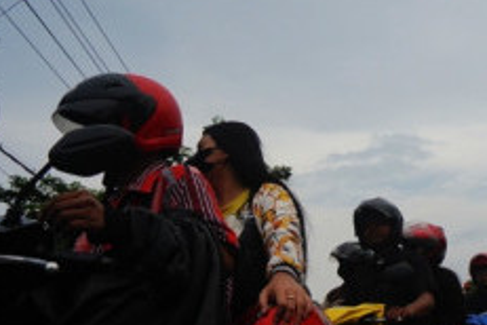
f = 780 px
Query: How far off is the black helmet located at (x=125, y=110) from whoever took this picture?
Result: About 197.4 cm.
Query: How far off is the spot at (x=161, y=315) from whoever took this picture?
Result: About 176.3 cm.
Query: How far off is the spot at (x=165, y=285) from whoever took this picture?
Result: About 174.6 cm.
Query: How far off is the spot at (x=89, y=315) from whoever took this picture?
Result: About 171.6 cm.
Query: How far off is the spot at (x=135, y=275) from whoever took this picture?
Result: About 173.2 cm.
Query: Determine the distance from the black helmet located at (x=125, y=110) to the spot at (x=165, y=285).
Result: About 51.6 cm.
